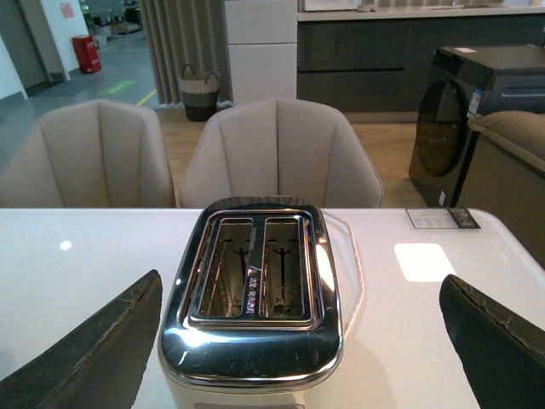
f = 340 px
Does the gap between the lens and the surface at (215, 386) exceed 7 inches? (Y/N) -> Y
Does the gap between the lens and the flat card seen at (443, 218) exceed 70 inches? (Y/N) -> N
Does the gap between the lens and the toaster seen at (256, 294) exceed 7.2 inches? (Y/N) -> Y
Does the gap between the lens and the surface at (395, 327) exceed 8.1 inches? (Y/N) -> Y
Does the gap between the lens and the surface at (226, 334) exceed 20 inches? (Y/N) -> N
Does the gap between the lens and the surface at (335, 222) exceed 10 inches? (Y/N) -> Y
